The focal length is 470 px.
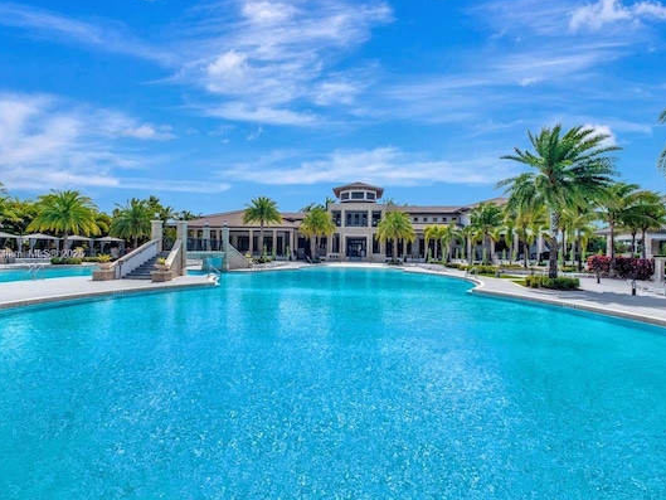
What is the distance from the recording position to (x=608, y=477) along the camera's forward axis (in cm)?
566

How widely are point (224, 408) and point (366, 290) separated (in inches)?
819

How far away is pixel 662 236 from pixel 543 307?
3717cm

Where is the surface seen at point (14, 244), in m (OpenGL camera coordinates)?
(-36.98, 0.58, -54.11)

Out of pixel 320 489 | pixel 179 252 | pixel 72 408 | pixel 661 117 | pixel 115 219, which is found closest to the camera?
pixel 320 489

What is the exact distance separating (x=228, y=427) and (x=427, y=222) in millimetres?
61041

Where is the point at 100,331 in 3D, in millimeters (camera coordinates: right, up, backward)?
(-6929, -2435, -13844)

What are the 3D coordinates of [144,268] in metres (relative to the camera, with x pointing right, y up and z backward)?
(-11.87, -1.19, -29.30)

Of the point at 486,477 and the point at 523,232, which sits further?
the point at 523,232

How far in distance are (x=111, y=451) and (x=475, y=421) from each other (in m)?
5.32

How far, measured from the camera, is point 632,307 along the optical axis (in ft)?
58.6

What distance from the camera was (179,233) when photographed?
1276 inches

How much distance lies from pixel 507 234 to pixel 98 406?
42492mm

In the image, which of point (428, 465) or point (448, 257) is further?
point (448, 257)

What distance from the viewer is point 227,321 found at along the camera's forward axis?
52.3ft

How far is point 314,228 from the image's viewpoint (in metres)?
56.2

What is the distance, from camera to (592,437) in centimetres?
683

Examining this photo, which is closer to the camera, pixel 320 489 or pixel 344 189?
pixel 320 489

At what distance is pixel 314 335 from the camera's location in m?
13.8

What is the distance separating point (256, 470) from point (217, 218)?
6317cm

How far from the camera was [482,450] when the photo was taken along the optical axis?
6.35m

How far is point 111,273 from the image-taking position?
2700cm

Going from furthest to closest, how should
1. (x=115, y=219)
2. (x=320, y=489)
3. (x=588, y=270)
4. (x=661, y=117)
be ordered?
1. (x=115, y=219)
2. (x=588, y=270)
3. (x=661, y=117)
4. (x=320, y=489)
